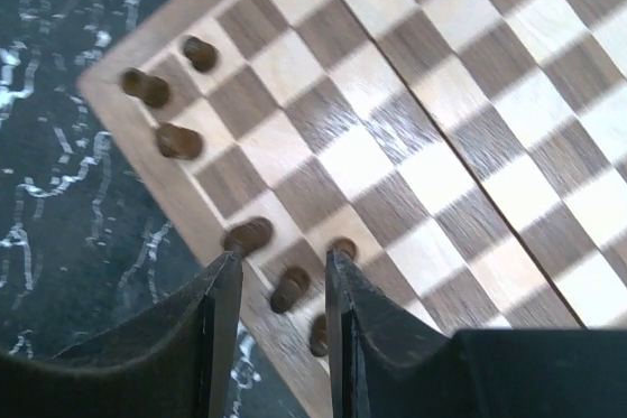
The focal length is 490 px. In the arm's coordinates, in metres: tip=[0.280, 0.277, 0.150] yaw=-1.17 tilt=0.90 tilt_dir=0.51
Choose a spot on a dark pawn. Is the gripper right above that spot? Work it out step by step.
Dark pawn: at (177, 139)
Going straight down, the gripper lands at: (317, 241)
Gap right in the picture ≈ -0.062 m
Gap up in the picture ≈ 0.050 m
Picture right, in the arm's axes = (cos(yaw), sin(yaw)) = (cos(-1.17), sin(-1.17)) = (0.390, -0.921)
Picture up, in the arm's axes = (-sin(yaw), cos(yaw)) = (0.921, 0.390)
Move = gap right · picture right + gap up · picture up = -0.062 · (0.390, -0.921) + 0.050 · (0.921, 0.390) = (0.022, 0.077) m
Goal = tip + move = (0.280, 0.277) + (0.022, 0.077) = (0.302, 0.354) m
Length of the move = √(0.022² + 0.077²) = 0.080 m
Lined up (within 0.02 m)? 0.080 ≥ 0.02, so no
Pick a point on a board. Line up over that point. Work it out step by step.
Board: at (471, 105)
Going straight down, the gripper lands at: (317, 241)
Gap right in the picture ≈ 0.080 m
Gap up in the picture ≈ 0.068 m
Picture right, in the arm's axes = (cos(yaw), sin(yaw)) = (cos(-1.17), sin(-1.17)) = (0.390, -0.921)
Picture up, in the arm's axes = (-sin(yaw), cos(yaw)) = (0.921, 0.390)
Move = gap right · picture right + gap up · picture up = 0.080 · (0.390, -0.921) + 0.068 · (0.921, 0.390) = (0.094, -0.047) m
Goal = tip + move = (0.280, 0.277) + (0.094, -0.047) = (0.374, 0.230) m
Length of the move = √(0.094² + (-0.047)²) = 0.105 m
Lined up already (within 0.02 m)? 0.105 ≥ 0.02, so no
